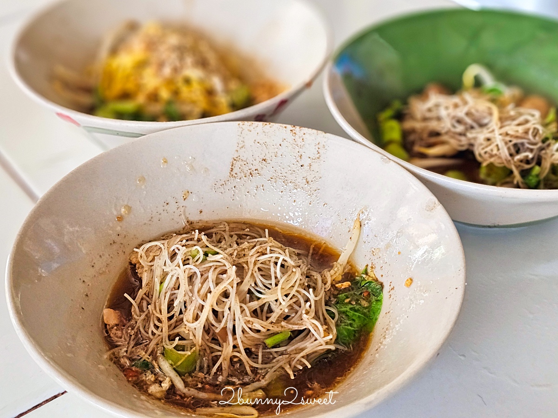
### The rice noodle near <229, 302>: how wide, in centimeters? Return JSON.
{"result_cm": 8}

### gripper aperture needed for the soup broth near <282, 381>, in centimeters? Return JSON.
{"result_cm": 9}

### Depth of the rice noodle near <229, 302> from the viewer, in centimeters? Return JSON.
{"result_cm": 23}

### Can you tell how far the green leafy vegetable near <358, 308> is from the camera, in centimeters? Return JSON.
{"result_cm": 24}

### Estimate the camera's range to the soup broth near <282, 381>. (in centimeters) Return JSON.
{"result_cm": 22}

